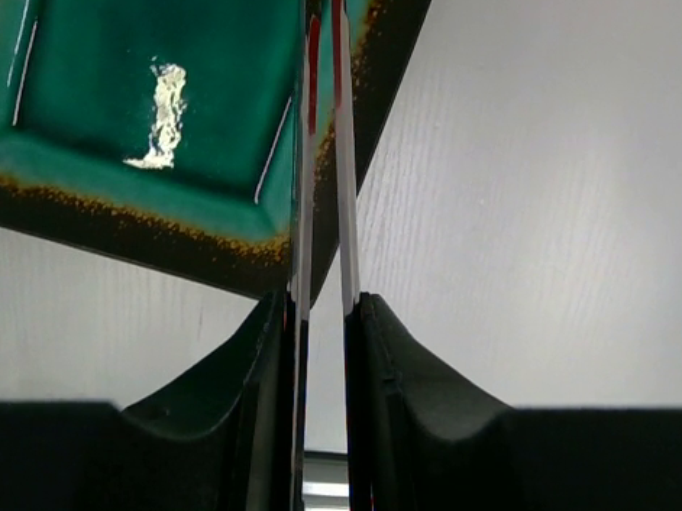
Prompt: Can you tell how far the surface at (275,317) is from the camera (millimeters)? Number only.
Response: 121

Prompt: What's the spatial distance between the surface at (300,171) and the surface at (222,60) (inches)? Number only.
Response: 2.5

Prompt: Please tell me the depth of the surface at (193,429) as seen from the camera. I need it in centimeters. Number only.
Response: 6.2

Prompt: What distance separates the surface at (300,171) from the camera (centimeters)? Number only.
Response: 27.3

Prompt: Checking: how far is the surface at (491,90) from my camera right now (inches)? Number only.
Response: 11.2

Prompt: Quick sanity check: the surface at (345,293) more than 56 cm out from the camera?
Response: no

